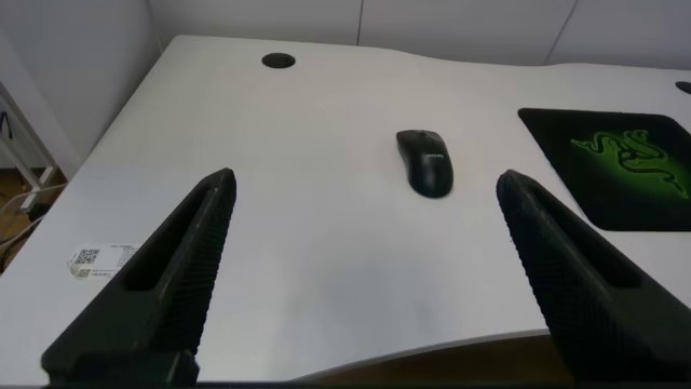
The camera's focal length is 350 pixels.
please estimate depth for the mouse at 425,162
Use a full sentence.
The depth of the mouse at 425,162 is 0.414 meters.

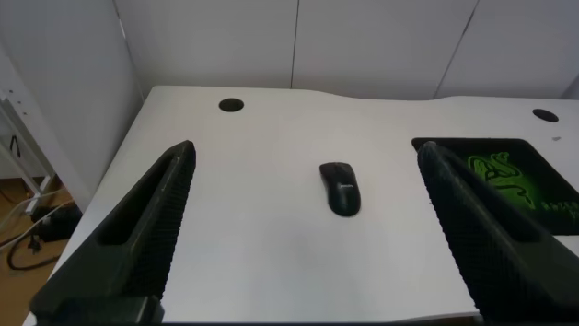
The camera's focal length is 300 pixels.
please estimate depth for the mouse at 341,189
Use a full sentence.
The depth of the mouse at 341,189 is 0.490 meters.

